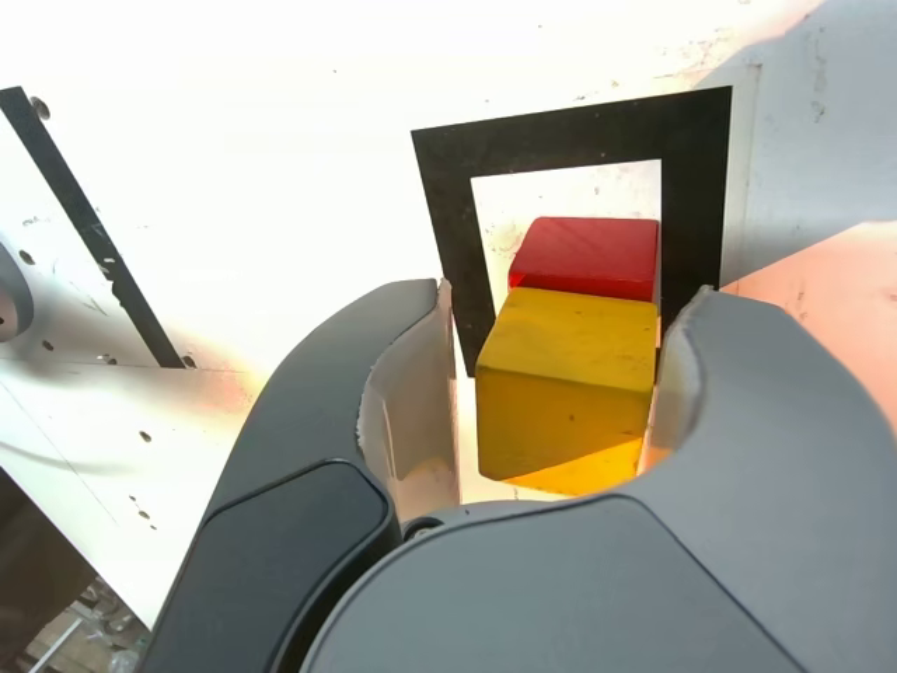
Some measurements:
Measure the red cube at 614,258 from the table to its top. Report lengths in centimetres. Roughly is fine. 4
